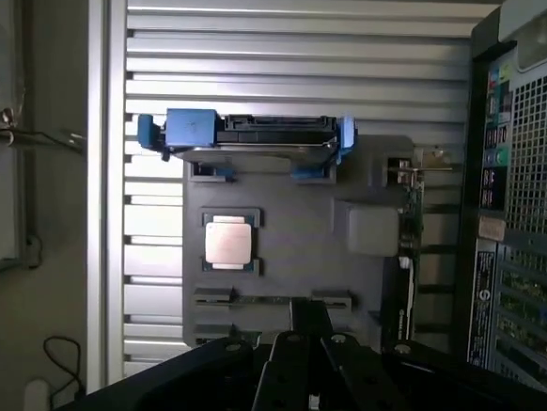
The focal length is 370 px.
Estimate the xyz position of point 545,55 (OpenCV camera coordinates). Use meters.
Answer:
(0.192, -0.106, 0.257)

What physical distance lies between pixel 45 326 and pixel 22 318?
8.6 centimetres

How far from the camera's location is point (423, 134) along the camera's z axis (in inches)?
13.87

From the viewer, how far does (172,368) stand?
92 millimetres

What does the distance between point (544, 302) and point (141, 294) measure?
34.7cm

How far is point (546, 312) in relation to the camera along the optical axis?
265mm

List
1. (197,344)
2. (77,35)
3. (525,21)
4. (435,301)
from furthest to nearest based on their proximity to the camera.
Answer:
(77,35)
(435,301)
(197,344)
(525,21)

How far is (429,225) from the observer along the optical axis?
13.99 inches

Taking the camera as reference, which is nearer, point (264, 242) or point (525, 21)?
point (525, 21)

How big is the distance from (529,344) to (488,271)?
2.76 inches

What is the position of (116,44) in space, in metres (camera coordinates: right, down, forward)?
(-0.153, -0.157, 0.360)

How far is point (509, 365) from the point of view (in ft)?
1.01

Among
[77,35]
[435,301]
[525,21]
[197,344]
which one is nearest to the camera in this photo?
[525,21]

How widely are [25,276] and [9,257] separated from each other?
0.565 ft

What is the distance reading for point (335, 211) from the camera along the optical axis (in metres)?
0.34

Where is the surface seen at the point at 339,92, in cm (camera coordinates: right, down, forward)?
(6.4, -10.8, 35.4)

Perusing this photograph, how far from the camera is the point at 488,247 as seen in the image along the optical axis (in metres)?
0.34

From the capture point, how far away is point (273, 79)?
0.35 meters

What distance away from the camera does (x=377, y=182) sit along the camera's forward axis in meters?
0.35

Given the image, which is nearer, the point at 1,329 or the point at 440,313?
the point at 440,313

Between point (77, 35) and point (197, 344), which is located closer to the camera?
point (197, 344)

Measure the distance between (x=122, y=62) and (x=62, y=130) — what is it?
3.312ft

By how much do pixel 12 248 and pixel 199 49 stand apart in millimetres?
1060
